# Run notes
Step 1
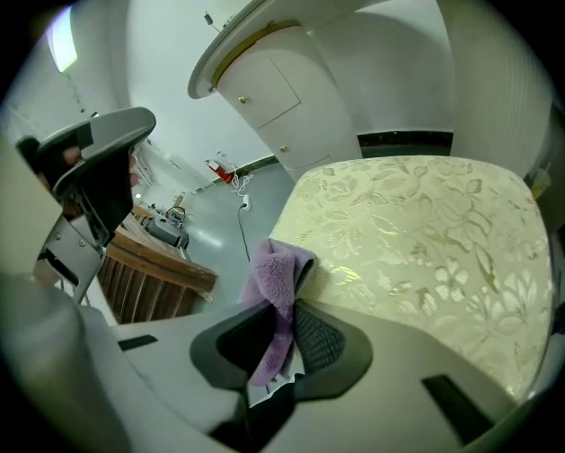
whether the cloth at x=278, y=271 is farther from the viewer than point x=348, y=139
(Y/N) N
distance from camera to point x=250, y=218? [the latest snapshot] I'd say 114.5 cm.
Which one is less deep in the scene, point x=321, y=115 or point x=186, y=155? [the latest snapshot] That's point x=321, y=115.
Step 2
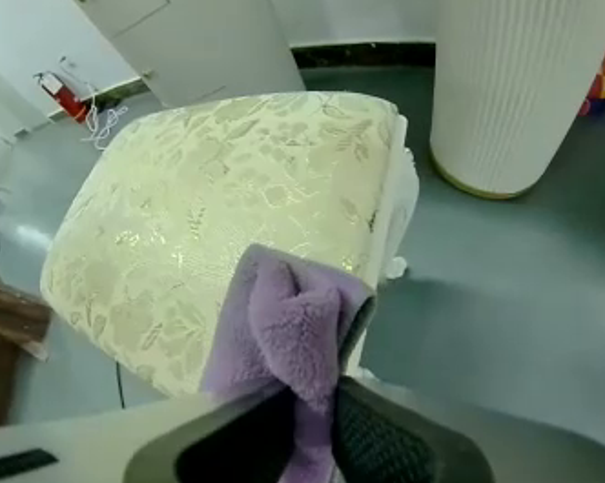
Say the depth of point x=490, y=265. It's 49.2 cm away.
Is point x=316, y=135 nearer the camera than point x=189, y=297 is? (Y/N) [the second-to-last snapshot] Y
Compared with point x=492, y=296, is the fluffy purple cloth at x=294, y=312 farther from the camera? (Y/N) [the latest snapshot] N
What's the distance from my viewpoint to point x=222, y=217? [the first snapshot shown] 150.5 cm.
